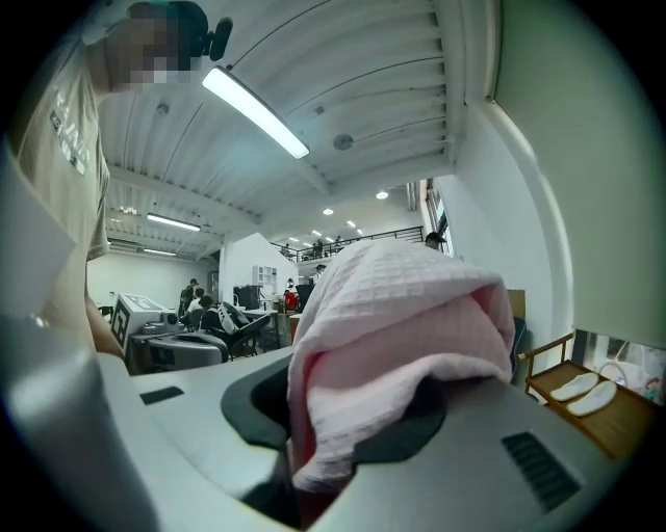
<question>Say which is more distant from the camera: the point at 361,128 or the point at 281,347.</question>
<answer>the point at 281,347</answer>
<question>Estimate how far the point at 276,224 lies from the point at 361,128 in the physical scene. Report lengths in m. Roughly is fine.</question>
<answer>~2.6 meters</answer>
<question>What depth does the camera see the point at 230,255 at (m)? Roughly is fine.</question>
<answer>~3.9 meters</answer>
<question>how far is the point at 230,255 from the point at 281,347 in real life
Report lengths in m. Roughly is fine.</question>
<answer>~2.9 meters</answer>
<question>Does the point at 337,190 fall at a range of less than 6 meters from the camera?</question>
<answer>yes</answer>
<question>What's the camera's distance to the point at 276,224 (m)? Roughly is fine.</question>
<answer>~3.4 meters</answer>
